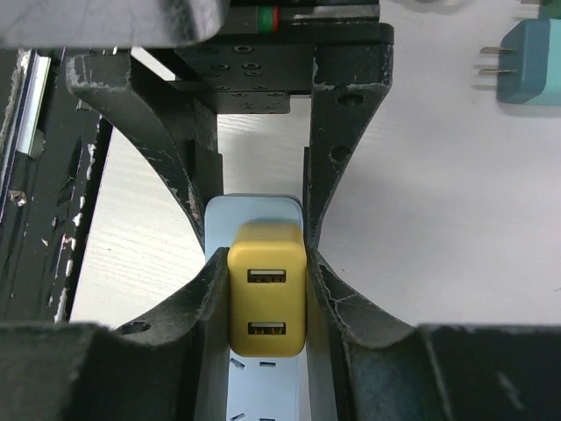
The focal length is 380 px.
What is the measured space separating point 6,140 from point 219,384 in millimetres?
258

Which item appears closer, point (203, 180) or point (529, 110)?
point (203, 180)

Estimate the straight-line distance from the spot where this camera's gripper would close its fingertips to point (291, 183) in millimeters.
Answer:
101

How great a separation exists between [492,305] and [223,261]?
0.186m

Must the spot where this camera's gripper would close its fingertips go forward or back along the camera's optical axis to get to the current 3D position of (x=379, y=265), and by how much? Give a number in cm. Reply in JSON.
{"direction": "forward", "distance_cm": 8.8}

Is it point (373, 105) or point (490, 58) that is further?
point (490, 58)

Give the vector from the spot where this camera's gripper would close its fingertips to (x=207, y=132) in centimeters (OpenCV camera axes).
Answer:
(-3.0, -5.4, 2.8)

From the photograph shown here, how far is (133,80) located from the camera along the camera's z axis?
0.351ft

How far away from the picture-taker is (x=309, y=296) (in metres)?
0.114

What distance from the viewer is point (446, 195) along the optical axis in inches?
9.23

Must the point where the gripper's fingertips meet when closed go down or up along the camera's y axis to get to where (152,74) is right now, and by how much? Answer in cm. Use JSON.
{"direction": "up", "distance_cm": 6.0}

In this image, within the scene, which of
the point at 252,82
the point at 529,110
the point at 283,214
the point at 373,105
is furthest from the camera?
the point at 529,110

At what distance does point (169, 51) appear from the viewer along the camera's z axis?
0.415ft

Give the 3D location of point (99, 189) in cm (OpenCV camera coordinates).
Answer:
(-12.4, -1.4, 25.7)

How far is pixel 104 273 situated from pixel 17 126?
121 millimetres

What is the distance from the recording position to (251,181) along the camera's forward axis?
0.808 ft

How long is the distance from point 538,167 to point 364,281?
12.5 centimetres

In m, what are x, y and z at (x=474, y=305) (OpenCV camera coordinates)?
(0.118, 0.058, 0.231)

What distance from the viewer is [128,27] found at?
0.057 metres

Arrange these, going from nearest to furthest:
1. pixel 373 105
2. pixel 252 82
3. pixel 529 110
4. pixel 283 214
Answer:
pixel 373 105, pixel 252 82, pixel 283 214, pixel 529 110

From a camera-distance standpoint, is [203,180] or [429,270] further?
[429,270]

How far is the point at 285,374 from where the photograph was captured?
0.163 meters

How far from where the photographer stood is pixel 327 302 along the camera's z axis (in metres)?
0.091

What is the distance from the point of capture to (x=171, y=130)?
133 mm

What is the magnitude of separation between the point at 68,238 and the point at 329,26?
233 millimetres

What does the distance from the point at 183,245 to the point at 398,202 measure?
0.141 m

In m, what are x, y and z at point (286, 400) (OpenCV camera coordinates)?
(0.002, 0.083, 0.164)
